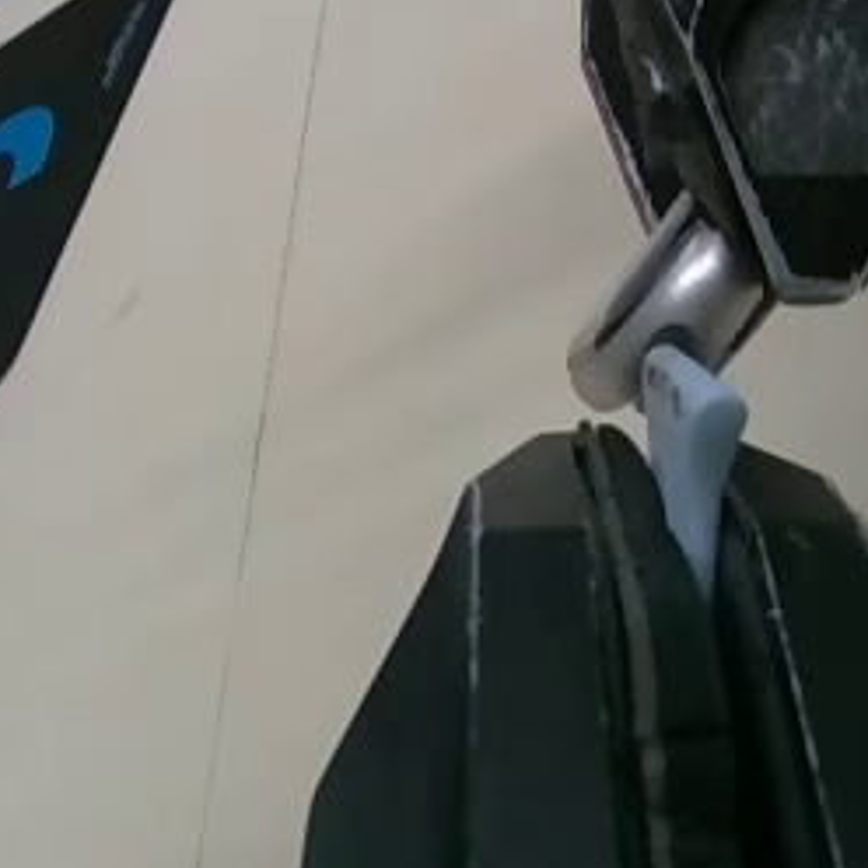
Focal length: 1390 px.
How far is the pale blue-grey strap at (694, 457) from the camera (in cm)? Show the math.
True span ~ 1.3 cm
Edge pixels: (694, 358), (694, 579)
Span in the image = 579 - 358 = 221 px
Distance = focal length * true span / span in the image = 1390 * 1.3 / 221 = 8.2 cm
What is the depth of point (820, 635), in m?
0.067
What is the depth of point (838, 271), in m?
0.090
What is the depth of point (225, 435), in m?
0.383
